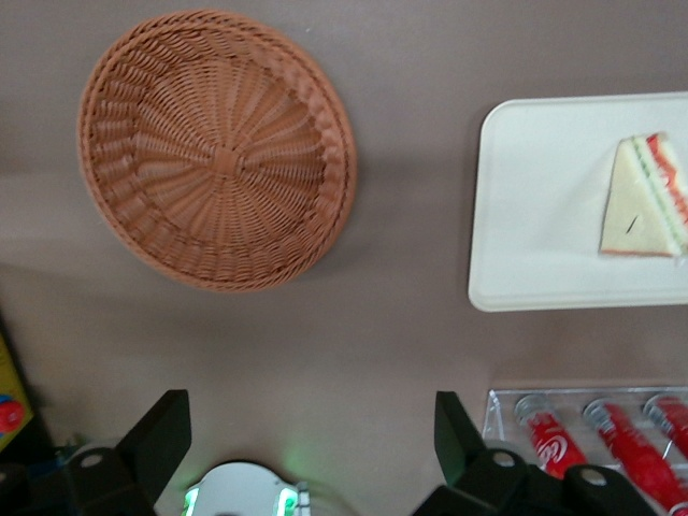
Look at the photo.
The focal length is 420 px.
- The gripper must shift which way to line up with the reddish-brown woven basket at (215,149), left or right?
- Left, that's it.
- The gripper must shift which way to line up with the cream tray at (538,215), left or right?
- Right, that's it.
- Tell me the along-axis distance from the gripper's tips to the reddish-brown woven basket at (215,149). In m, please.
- 0.33 metres along the approach axis.
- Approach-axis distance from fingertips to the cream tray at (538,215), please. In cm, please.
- Close to 36 centimetres.
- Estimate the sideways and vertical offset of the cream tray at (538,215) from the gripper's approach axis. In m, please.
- It's 0.25 metres right and 0.05 metres up in the gripper's frame.
